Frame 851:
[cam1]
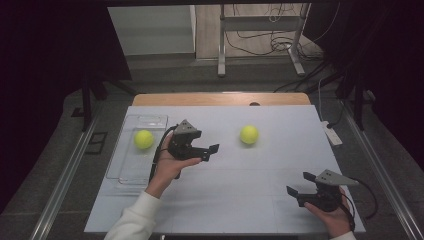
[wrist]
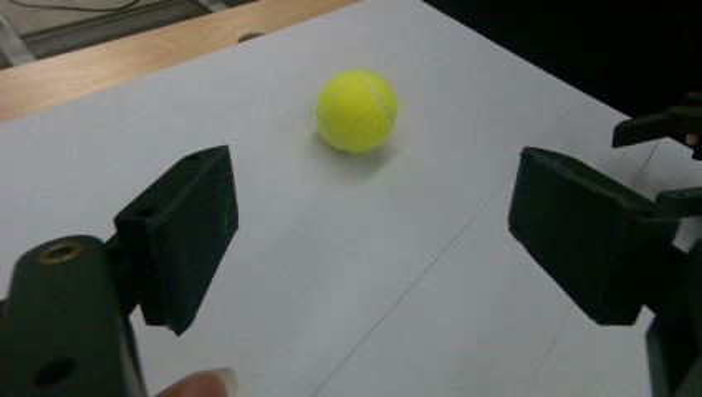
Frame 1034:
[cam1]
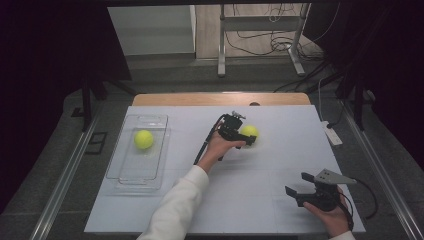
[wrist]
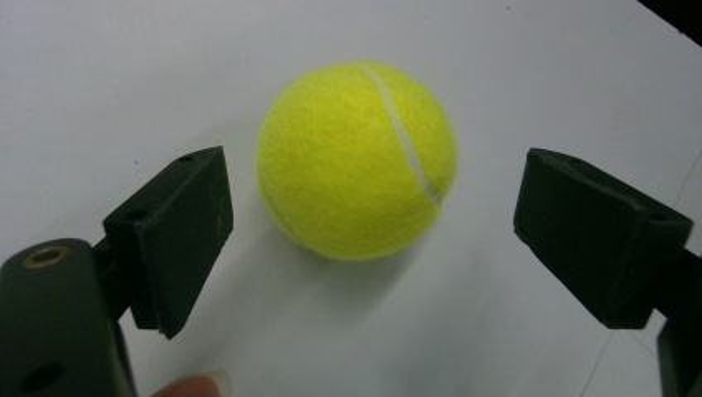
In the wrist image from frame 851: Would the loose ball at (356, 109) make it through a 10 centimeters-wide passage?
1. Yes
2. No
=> 1
